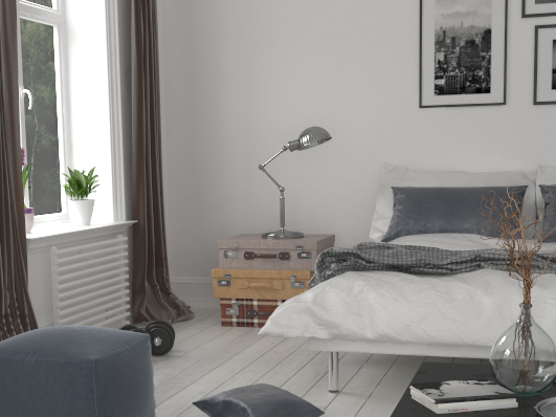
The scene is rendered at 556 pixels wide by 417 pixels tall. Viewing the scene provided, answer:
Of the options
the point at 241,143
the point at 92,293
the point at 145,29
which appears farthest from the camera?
the point at 241,143

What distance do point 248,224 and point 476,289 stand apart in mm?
2835

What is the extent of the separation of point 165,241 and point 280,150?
1008 mm

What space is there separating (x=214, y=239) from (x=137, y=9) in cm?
167

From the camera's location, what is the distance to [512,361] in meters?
2.81

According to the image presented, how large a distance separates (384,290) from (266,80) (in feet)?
9.15

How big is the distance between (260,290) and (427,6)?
212 cm

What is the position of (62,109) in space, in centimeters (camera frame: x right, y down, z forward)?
(-137, -63, 593)

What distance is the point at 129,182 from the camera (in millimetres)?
6084

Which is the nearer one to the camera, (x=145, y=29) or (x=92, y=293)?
(x=92, y=293)

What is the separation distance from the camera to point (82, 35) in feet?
19.4

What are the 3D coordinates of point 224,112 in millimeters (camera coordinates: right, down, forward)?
(-375, -666, 6558)

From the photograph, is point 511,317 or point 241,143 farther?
point 241,143

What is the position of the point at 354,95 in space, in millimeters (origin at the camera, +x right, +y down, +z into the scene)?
(507, -746, 6303)

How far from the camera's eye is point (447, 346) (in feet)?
12.9

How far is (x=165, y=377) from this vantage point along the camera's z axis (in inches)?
177

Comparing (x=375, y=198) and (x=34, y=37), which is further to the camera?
(x=375, y=198)

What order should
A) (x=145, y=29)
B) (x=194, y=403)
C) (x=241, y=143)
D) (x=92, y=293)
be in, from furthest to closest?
(x=241, y=143), (x=145, y=29), (x=92, y=293), (x=194, y=403)

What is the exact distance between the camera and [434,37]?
6135mm

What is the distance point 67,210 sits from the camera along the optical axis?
5.97 meters

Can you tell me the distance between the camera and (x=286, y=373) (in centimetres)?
457

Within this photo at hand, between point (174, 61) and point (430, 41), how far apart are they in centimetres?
179

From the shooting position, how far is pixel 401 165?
624 cm
